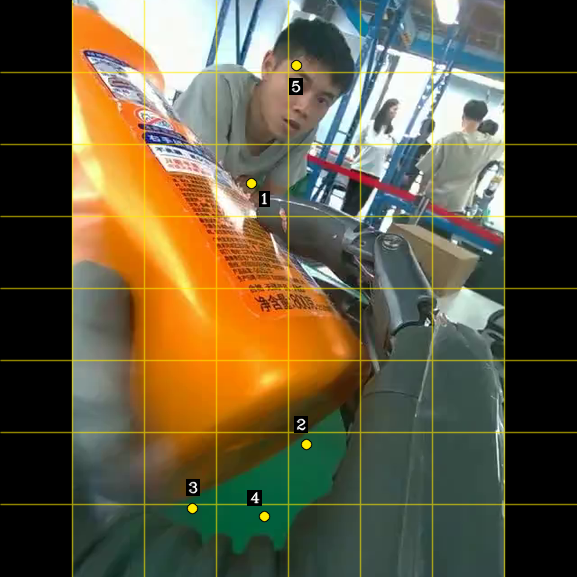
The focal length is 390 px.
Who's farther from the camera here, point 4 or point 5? Point 5.
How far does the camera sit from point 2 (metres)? 0.369 m.
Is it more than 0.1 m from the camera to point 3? Yes.
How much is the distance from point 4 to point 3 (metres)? 0.052 m.
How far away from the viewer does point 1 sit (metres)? 0.936 m.
